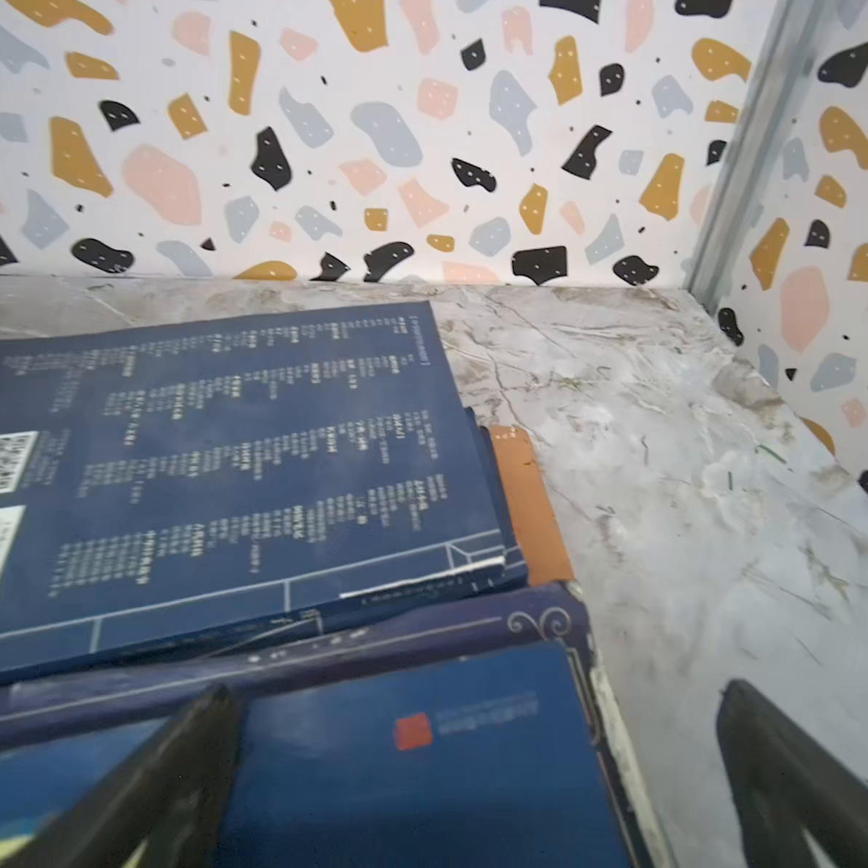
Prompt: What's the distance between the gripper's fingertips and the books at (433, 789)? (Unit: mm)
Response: 17 mm.

